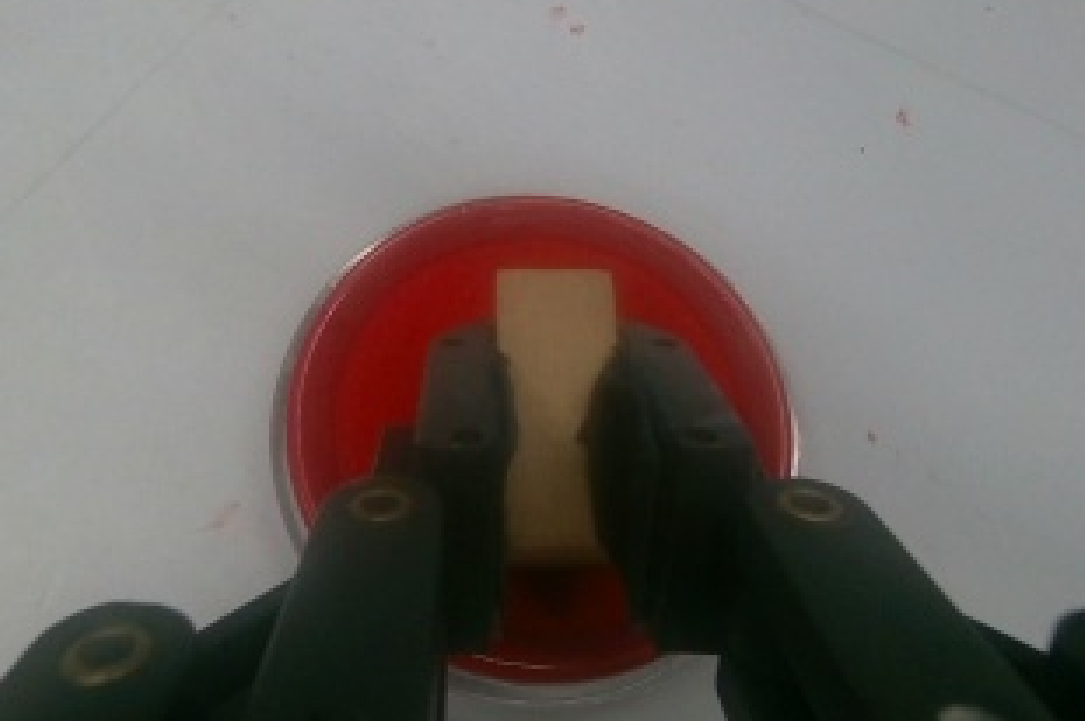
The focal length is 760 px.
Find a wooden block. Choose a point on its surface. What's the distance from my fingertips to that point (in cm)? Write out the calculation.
Where the fingertips would meet: at (548, 411), depth ≈ 11.2 cm
Wooden block: at (554, 306), depth ≈ 9.7 cm
Ahead = object depth - fingertip depth = 9.7 - 11.2 = -1.5 cm
Right of the fingertips ≈ 0.0 cm
Down from the fingertips ≈ -1.4 cm
Straight-line distance = √(ahead² + right² + down²) = √((-1.5)² + 0.0² + (-1.4)²) = 2.1 cm
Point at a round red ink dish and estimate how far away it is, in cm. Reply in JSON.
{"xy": [568, 656], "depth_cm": 10.1}
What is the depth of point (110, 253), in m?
0.137
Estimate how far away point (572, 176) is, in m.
0.148
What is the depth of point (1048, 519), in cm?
12.8
